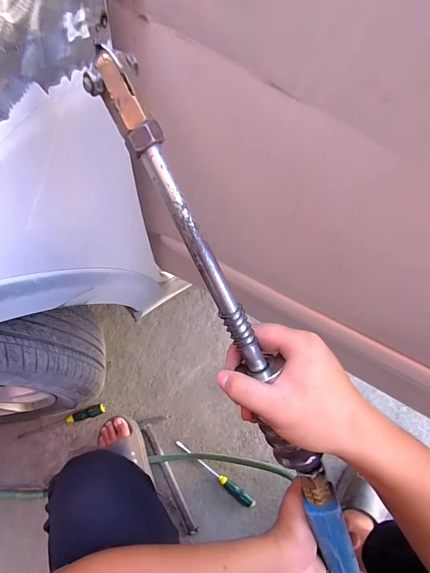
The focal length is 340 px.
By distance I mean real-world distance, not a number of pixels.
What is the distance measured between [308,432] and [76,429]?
2.615ft

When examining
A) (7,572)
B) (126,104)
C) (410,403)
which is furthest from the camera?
(7,572)

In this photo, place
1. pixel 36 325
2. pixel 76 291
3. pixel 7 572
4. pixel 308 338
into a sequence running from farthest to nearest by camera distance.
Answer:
pixel 7 572, pixel 36 325, pixel 76 291, pixel 308 338

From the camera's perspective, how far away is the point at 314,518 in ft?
1.016

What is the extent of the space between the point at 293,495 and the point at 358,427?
174mm

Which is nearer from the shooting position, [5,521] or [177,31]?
[177,31]

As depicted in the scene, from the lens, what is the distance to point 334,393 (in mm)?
247

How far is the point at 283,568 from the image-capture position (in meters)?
0.307

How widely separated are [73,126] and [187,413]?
0.777 meters

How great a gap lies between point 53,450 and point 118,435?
0.702 feet

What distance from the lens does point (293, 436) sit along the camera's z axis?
239 millimetres

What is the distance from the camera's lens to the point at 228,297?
264 mm

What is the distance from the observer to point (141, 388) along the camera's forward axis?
898 millimetres

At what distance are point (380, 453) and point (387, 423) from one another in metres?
0.023

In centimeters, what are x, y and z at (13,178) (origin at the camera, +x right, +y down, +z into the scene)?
(-18.1, -9.2, 30.2)

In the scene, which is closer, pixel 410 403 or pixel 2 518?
pixel 410 403

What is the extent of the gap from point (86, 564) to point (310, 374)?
0.289 metres

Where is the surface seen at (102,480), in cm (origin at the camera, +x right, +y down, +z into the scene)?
(-14.3, 24.9, 37.5)

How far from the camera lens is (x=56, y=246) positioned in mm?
377

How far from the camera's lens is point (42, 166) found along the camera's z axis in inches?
12.31

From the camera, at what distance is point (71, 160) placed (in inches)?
12.86

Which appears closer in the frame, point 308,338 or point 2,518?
point 308,338

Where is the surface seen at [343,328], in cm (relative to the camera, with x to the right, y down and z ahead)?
(16.6, 6.3, 46.7)
